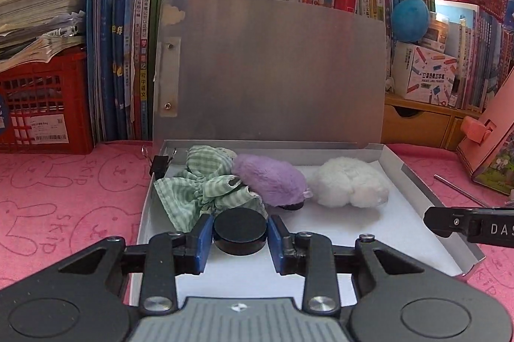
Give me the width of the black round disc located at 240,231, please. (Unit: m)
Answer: 0.026 m
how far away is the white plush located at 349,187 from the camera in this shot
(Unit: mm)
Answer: 261 mm
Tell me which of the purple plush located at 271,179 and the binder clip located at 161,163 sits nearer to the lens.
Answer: the purple plush
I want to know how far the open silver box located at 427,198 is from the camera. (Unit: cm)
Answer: 26.7 cm
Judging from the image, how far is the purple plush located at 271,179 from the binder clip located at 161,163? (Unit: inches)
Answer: 4.6 in
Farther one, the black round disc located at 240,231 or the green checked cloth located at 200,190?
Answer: the green checked cloth
